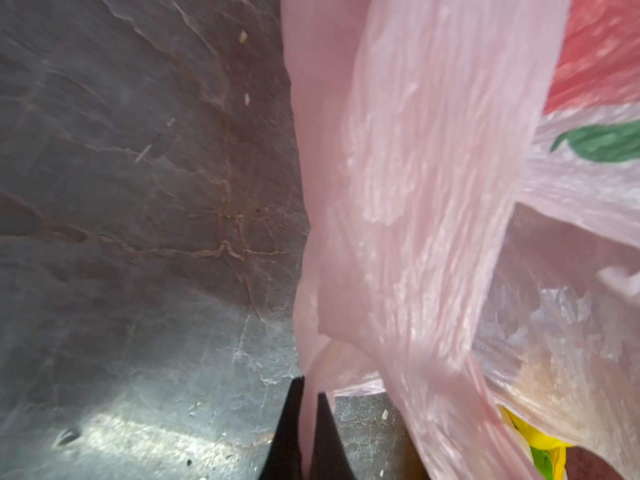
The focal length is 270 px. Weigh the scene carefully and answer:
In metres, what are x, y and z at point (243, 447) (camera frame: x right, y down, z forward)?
(-0.041, 0.104, 0.144)

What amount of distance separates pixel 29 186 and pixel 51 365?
0.202 feet

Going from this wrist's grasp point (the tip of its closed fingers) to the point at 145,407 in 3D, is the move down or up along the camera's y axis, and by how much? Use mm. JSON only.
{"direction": "down", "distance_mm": 18}

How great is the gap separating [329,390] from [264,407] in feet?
0.270

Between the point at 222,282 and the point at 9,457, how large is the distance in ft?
0.296

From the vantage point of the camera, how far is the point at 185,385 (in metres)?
0.124

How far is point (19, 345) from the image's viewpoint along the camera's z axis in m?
0.089

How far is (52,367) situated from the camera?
9.5 centimetres

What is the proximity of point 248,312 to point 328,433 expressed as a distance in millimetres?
86

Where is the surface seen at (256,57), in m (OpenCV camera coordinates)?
(-0.034, -0.091, 0.142)

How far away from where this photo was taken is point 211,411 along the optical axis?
0.132 m

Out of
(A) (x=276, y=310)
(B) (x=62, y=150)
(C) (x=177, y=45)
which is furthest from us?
(A) (x=276, y=310)

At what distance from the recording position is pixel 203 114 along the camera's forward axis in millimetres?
126

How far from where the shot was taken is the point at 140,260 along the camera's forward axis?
0.366ft

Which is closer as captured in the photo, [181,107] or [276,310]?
[181,107]

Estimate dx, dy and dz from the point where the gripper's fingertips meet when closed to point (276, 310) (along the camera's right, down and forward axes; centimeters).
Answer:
(-2.0, -1.3, 6.1)

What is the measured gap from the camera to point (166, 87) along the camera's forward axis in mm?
116

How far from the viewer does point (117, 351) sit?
0.107 m

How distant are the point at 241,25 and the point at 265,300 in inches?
5.36

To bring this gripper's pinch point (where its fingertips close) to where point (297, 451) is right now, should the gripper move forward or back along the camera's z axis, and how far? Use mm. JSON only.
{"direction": "back", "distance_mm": 29}

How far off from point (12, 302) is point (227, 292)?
0.250 feet

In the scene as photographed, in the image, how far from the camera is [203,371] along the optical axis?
5.09 inches

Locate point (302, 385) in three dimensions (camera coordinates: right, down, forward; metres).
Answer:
(-0.006, 0.044, 0.087)

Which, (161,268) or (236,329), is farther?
(236,329)

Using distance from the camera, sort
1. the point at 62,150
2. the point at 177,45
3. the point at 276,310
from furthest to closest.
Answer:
the point at 276,310 → the point at 177,45 → the point at 62,150

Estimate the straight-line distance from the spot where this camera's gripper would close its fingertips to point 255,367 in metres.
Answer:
0.063

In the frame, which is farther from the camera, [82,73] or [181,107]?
[181,107]
